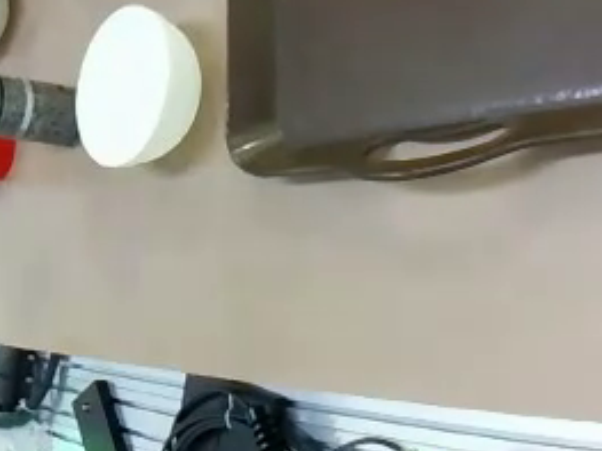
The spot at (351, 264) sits 470 millimetres from the camera.
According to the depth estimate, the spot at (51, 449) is 959 millimetres from the camera.
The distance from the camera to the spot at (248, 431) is 700 millimetres.
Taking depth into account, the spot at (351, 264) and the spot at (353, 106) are 89 millimetres apart.
